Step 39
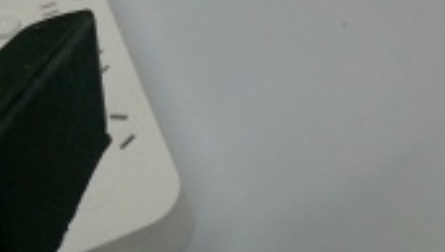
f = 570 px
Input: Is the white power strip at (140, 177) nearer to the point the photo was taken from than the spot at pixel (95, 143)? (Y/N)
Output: N.
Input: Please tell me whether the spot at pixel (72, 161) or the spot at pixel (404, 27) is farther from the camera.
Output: The spot at pixel (404, 27).
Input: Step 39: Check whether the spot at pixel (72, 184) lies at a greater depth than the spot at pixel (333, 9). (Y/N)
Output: N.
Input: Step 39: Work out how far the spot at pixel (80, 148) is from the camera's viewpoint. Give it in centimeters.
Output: 9.8 centimeters.
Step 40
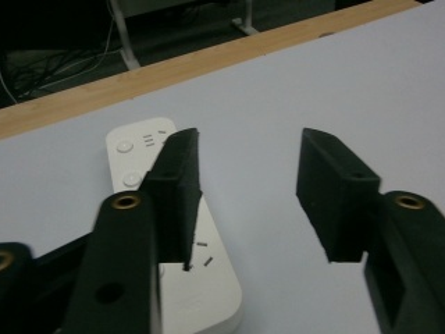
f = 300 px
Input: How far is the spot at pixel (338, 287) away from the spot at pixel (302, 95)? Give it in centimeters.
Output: 24.3 centimeters.
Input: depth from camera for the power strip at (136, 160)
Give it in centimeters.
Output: 27.4 centimeters.
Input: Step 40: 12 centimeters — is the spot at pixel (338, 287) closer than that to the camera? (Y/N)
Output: N.
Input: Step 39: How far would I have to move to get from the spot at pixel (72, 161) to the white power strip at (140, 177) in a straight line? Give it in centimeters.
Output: 13.2 centimeters.
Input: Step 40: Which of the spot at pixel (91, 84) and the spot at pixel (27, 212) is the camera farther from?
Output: The spot at pixel (91, 84).
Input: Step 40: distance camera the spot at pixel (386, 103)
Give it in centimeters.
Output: 36.5 centimeters.
